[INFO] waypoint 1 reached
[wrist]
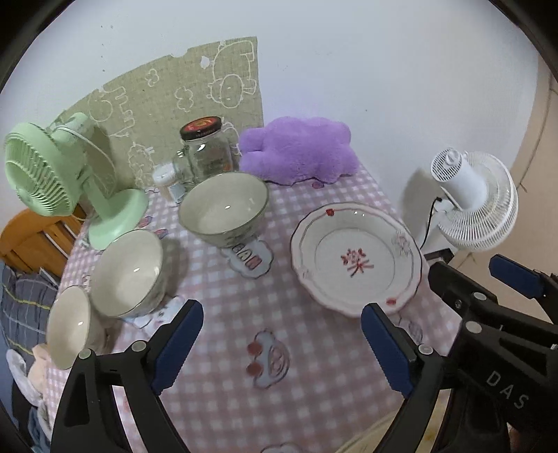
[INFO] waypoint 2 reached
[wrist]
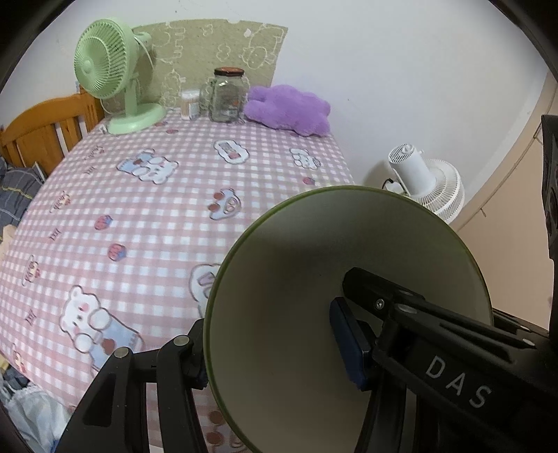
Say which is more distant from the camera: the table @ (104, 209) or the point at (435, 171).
The point at (435, 171).

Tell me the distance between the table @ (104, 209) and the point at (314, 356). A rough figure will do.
343mm.

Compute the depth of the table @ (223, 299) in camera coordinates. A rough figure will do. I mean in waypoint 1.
255mm.

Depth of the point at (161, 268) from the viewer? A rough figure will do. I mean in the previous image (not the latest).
208mm.

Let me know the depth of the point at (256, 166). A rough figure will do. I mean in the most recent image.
373mm.

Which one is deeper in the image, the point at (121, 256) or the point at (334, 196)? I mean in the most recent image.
The point at (121, 256).

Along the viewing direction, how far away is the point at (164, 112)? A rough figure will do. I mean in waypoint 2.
426mm.

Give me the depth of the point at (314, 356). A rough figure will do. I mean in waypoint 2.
102mm.

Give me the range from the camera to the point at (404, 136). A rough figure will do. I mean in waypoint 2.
579mm.

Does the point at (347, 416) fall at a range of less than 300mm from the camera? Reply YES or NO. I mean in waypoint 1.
YES.

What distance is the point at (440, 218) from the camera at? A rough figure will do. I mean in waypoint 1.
450mm.

